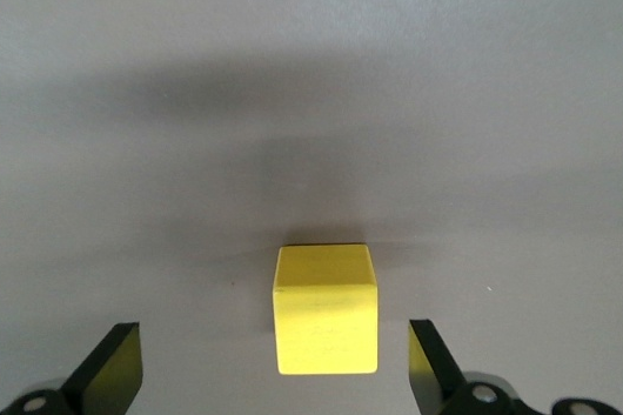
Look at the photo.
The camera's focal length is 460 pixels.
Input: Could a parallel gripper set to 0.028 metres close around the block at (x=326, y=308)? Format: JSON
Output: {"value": false}
